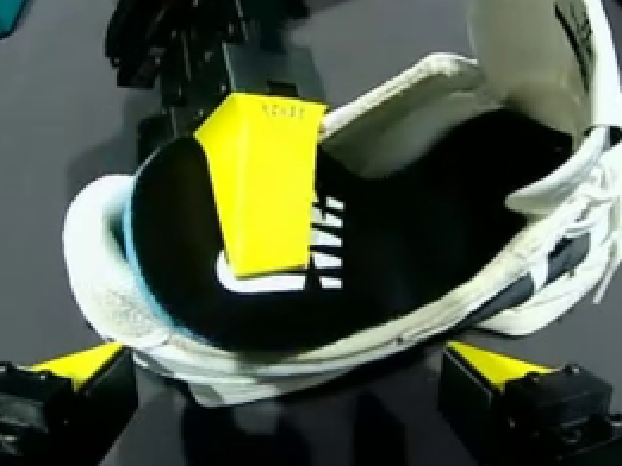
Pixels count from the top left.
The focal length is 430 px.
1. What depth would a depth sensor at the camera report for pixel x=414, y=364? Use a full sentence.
Pixel x=414, y=364 lies at roughly 189 millimeters from the camera.
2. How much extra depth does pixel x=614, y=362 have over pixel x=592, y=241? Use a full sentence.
The front-to-back separation from pixel x=592, y=241 back to pixel x=614, y=362 is 35 millimeters.
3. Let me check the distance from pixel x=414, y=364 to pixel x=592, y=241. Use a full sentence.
The segment joining pixel x=414, y=364 and pixel x=592, y=241 has a length of 97 millimeters.
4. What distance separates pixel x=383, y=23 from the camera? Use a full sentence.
The depth of pixel x=383, y=23 is 275 millimeters.
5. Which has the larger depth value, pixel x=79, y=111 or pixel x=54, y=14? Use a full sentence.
Comparing pixel x=54, y=14 and pixel x=79, y=111, the more distant object is pixel x=54, y=14.
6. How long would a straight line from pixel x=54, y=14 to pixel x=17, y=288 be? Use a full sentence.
The Euclidean distance from pixel x=54, y=14 to pixel x=17, y=288 measures 246 millimeters.
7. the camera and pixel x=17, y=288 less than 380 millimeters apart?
Yes
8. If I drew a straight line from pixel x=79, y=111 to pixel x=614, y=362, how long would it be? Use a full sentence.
The real-world distance between pixel x=79, y=111 and pixel x=614, y=362 is approximately 361 millimeters.
